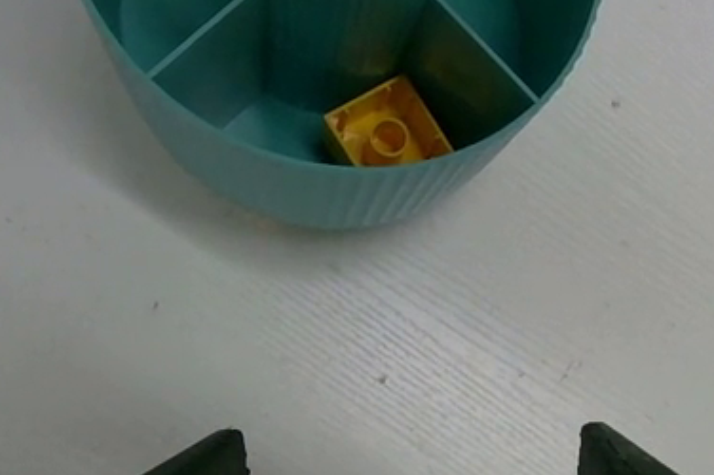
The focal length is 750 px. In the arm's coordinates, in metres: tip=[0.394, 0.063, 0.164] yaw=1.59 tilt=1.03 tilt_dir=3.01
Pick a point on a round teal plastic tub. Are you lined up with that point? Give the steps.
Round teal plastic tub: pixel (251, 8)
Where the gripper would land if it went straight down: (343, 449)
Gap right in the image: about -0.035 m
Gap up in the image: about 0.115 m
Image right, in the arm's axes = (cos(yaw), sin(yaw)) = (cos(1.59), sin(1.59)) = (-0.019, 1.000)
Image up, in the arm's axes = (-sin(yaw), cos(yaw)) = (-1.000, -0.019)
Move = gap right * image right + gap up * image up = -0.035 * (-0.019, 1.000) + 0.115 * (-1.000, -0.019) = (-0.114, -0.037) m
Target = tip + move = (0.394, 0.063) + (-0.114, -0.037) = (0.280, 0.026) m
Length of the move = sqrt((-0.114)^2 + (-0.037)^2) = 0.120 m
Lined up (within 0.02 m)? 0.120 >= 0.02, so no
